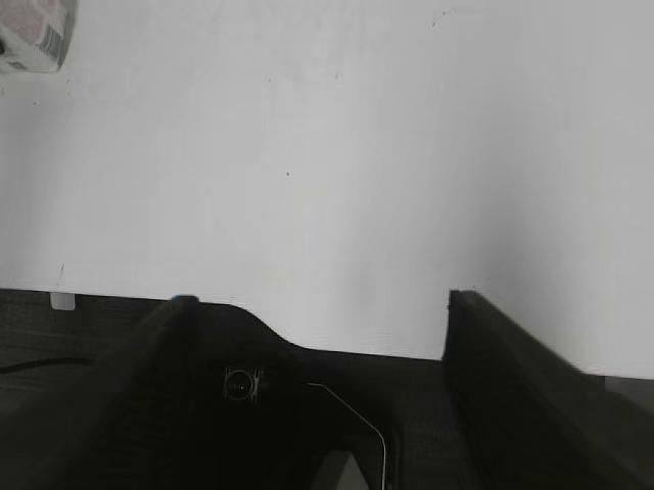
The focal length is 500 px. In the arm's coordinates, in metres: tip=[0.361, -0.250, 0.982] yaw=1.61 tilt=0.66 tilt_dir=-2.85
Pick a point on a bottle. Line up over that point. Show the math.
Bottle: pixel (37, 37)
Where the gripper would land: (381, 332)
Offset right in the picture ≈ -0.234 m
Offset up in the picture ≈ 0.210 m
Picture right, in the arm's axes = (cos(yaw), sin(yaw)) = (cos(1.61), sin(1.61)) = (-0.039, 0.999)
Picture up, in the arm's axes = (-sin(yaw), cos(yaw)) = (-0.999, -0.039)
Move = offset right * picture right + offset up * picture up = -0.234 * (-0.039, 0.999) + 0.210 * (-0.999, -0.039) = (-0.201, -0.242) m
New position = tip + move = (0.361, -0.250) + (-0.201, -0.242) = (0.160, -0.492) m
Distance to move = sqrt((-0.201)^2 + (-0.242)^2) = 0.315 m
Lined up to begin with (within 0.02 m)? 0.315 >= 0.02, so no
